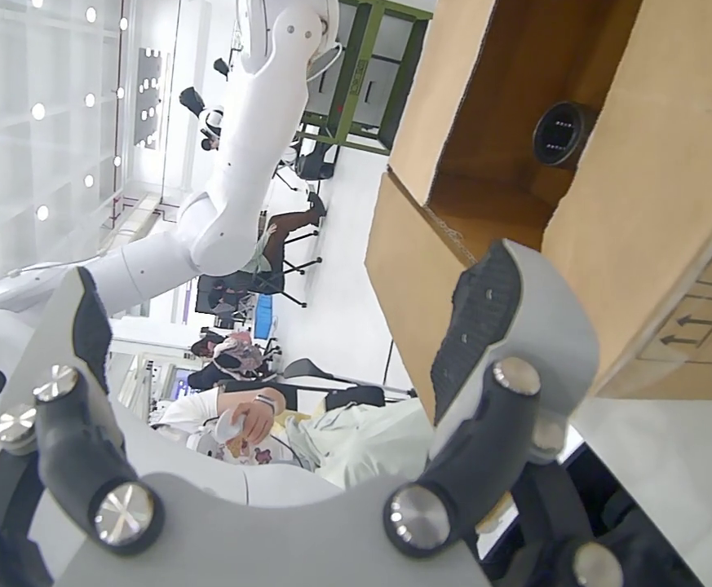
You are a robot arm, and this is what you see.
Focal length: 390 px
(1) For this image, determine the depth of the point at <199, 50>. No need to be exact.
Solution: Around 5.4 metres.
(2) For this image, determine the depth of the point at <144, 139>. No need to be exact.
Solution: Around 5.8 metres.
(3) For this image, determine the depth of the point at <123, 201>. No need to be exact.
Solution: Around 6.1 metres.
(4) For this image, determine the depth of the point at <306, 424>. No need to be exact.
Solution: Around 1.2 metres.
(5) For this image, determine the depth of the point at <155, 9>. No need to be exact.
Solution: Around 5.1 metres.
